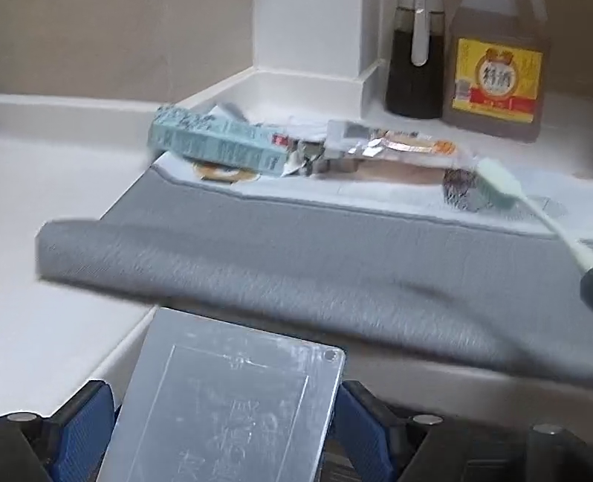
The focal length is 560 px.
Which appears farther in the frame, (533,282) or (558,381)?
(533,282)

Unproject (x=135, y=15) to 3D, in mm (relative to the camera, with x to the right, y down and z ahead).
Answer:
(-161, -235, 521)

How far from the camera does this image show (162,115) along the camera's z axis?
0.516 metres

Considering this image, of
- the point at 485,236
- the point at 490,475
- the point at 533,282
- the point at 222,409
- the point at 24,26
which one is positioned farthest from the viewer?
the point at 24,26

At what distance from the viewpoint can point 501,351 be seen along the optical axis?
30.2 cm

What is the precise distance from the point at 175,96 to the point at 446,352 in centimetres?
39.9

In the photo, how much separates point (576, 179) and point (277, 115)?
39.2 centimetres

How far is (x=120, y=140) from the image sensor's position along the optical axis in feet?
1.916

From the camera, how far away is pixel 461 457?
0.088 m

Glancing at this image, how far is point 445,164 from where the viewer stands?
1.648 ft

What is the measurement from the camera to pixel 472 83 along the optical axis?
694 mm

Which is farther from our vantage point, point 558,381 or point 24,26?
point 24,26

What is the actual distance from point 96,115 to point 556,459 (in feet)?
1.942

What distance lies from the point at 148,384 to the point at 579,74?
0.818 m

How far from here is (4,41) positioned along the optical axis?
579 mm

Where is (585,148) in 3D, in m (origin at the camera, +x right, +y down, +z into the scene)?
(0.419, -0.133, 0.710)

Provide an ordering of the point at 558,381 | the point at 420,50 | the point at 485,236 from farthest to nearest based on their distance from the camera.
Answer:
1. the point at 420,50
2. the point at 485,236
3. the point at 558,381

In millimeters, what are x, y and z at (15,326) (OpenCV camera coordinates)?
(-184, 56, 326)

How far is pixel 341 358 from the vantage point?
0.144 meters

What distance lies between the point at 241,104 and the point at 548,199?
0.394m

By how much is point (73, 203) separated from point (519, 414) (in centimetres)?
41.3

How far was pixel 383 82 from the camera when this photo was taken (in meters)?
0.801

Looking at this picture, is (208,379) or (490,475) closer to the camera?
(490,475)
